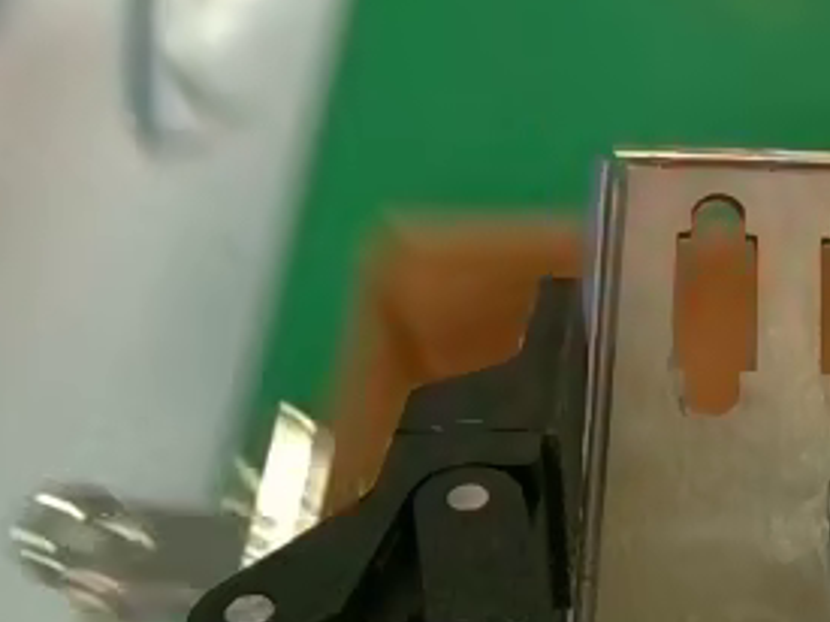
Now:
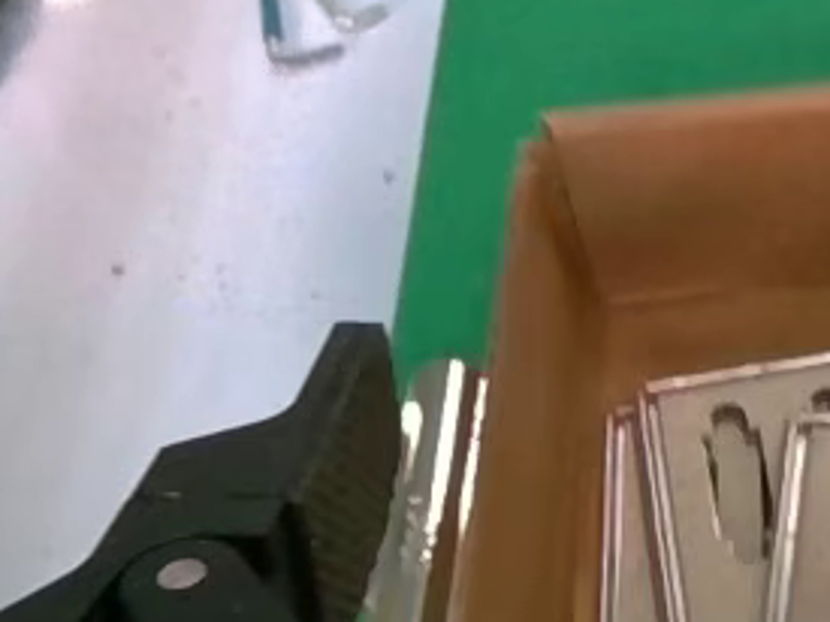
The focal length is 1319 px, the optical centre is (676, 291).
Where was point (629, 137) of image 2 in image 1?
[457, 243]
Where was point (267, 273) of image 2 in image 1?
[114, 331]
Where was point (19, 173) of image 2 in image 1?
out of view
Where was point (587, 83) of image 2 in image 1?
[424, 195]
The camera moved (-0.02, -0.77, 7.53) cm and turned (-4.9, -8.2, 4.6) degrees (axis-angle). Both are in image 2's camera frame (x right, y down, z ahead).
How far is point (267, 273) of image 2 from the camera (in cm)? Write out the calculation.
Match in image 1: (114, 331)
Lens distortion: small
Corrected for the turn = (114, 331) rotated by (4.9, 8.2, -4.6) degrees = (326, 254)
Shift in x = 326 − 267 = 59 px
Pixels from centre = 326 − 676 = -350 px
Depth = (focal length × move right − pixels from centre × move ahead) ÷ shift = (1319 × (-0.02) − (-350) × 7.53) ÷ 59 = (-26.38 − (-2635.5)) ÷ 59 = 2609.12 ÷ 59 = 44.2 cm
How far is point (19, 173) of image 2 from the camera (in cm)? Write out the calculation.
Match in image 1: out of view, so can't triangulate
Depth by eye ≈ 48.9 cm
